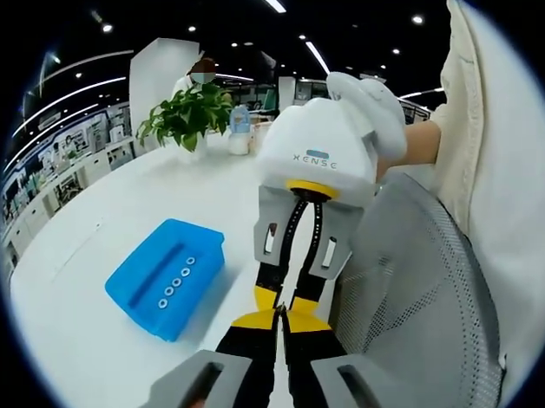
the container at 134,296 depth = 18.9 cm
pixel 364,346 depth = 14.4 cm
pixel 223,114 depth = 61.5 cm
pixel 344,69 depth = 338.8 cm
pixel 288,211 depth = 14.1 cm
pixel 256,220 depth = 36.6 cm
